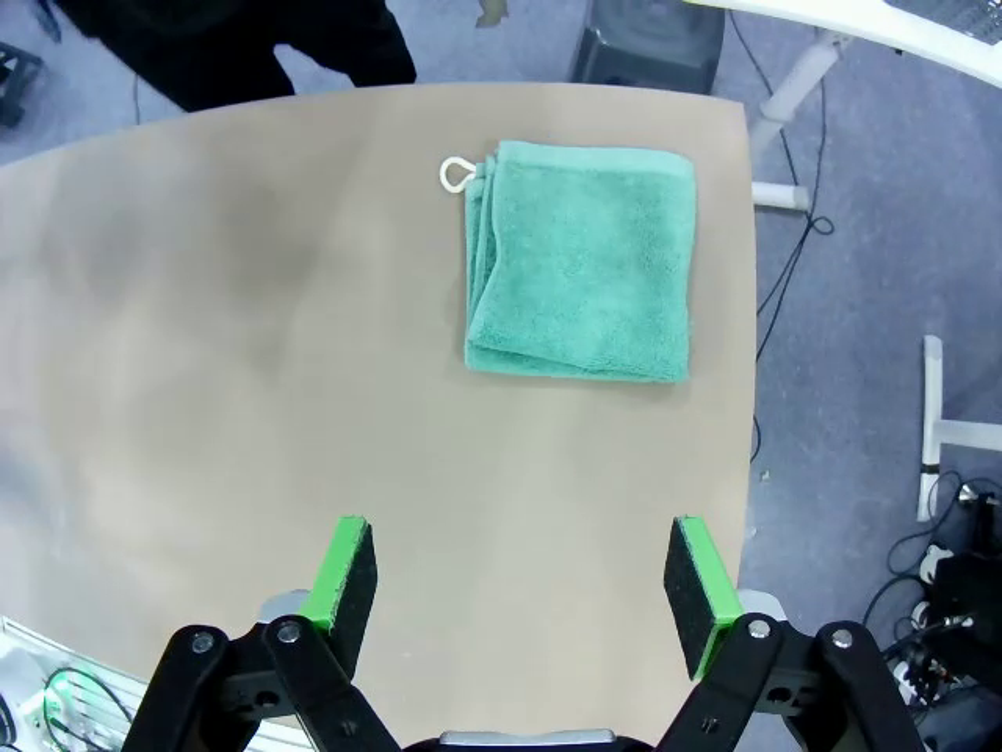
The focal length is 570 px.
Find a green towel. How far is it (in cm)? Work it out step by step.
Location: (580, 234)
Opposite edges: (467, 255), (688, 267)
Apparent size = sqrt((688 - 467)^2 + (267 - 255)^2) = 221 px
Actual size ≈ 17.1 cm
Distance from the camera = focal length * actual size / apparent size = 570 * 17.1 / 221 = 44.1 cm
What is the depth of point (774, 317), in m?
1.289
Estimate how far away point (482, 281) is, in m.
0.436
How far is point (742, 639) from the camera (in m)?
0.091
